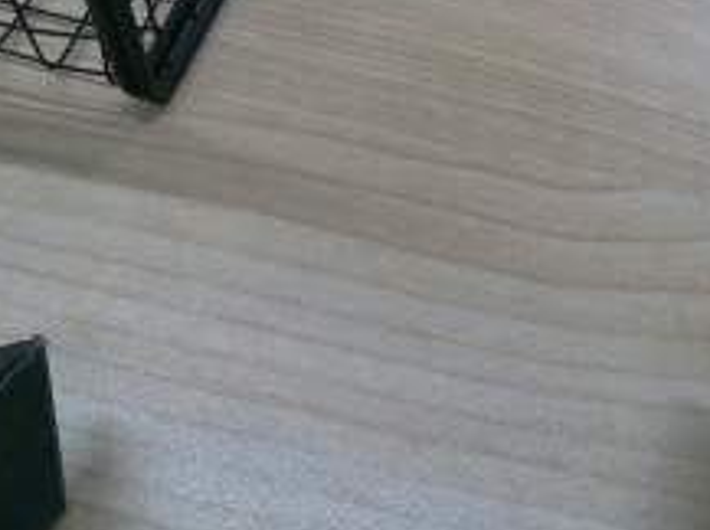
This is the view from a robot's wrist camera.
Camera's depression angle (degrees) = 59
